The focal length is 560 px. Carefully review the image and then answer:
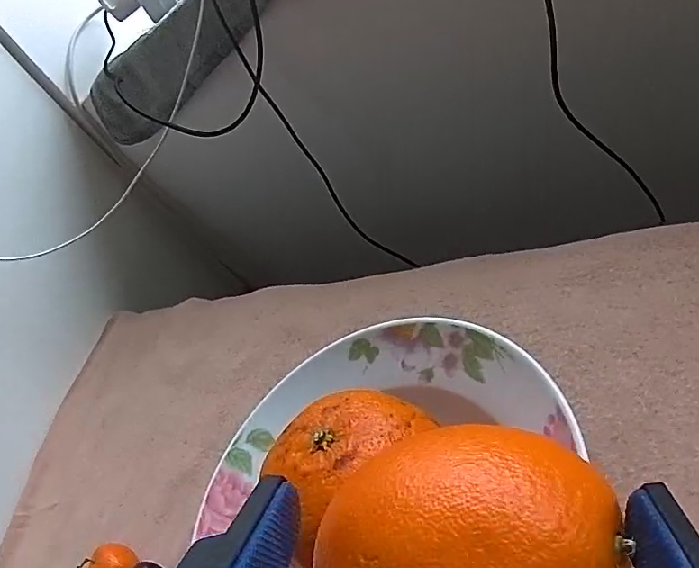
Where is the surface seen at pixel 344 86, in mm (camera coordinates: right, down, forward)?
(-8, -145, 393)

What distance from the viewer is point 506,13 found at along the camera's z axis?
299mm

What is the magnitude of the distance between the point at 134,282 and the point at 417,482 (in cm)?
58.3

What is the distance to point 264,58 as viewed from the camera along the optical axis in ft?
1.310

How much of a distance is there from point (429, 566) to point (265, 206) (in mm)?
491

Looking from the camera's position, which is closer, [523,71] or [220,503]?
[220,503]

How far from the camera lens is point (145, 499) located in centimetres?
33.6

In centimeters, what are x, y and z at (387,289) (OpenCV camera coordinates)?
(2.1, 0.3, 31.1)

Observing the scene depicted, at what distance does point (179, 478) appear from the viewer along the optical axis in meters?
0.324

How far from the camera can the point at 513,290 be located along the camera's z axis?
25.1 cm

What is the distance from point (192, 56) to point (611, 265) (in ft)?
1.105

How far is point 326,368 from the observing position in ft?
0.828

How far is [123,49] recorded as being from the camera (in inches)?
19.61

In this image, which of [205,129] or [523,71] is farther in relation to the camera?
[205,129]

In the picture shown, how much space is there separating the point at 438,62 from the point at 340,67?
0.074m

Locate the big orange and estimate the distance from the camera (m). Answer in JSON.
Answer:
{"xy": [473, 555], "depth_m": 0.088}

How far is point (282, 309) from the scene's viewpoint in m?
0.365

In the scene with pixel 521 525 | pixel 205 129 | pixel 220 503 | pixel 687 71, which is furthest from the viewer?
pixel 205 129
